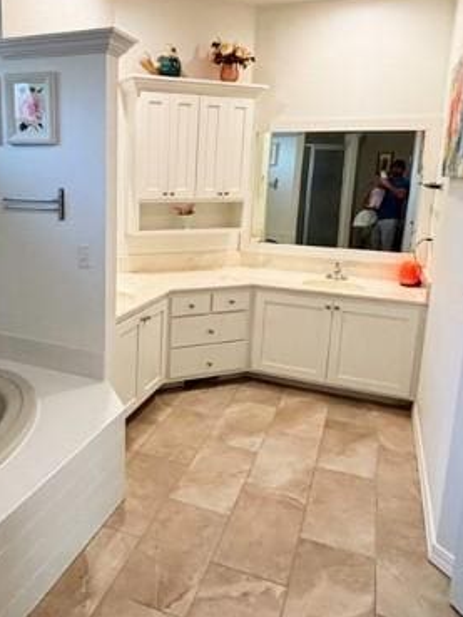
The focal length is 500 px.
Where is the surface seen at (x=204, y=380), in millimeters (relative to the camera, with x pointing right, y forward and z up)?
(-240, 3821, -516)

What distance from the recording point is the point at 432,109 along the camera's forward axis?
3668mm

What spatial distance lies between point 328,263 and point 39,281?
2.31m

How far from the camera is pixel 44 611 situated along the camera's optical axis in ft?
5.97

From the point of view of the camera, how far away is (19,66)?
2.23m

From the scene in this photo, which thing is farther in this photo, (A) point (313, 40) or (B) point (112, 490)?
(A) point (313, 40)

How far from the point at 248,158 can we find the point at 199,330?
1.33 m

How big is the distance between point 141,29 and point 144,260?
1651 mm

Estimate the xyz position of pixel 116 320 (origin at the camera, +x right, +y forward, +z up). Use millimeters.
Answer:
(-627, 2601, -53)

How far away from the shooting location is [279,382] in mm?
3924

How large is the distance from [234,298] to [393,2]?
2.29 meters

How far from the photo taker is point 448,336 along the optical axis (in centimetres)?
258

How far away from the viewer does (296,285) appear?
3700 mm

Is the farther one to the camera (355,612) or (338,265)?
(338,265)

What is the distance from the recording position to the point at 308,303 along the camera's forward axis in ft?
11.9

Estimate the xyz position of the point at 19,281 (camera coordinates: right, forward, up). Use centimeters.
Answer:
(-115, 254, 15)

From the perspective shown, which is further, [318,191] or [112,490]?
[318,191]

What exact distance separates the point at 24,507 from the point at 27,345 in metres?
1.12

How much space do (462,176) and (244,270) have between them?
1.90 meters

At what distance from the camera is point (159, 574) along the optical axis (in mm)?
2064

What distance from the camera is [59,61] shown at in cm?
218
